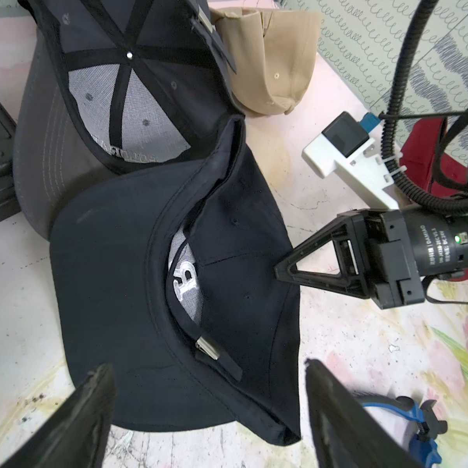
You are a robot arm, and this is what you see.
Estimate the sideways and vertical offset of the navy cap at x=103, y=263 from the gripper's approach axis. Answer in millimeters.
Move 79mm left and 24mm down.
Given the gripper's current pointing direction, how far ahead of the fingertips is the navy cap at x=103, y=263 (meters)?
0.102m from the fingertips.
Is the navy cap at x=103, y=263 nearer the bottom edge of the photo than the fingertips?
No.
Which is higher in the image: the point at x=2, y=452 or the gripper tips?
The gripper tips are higher in the image.
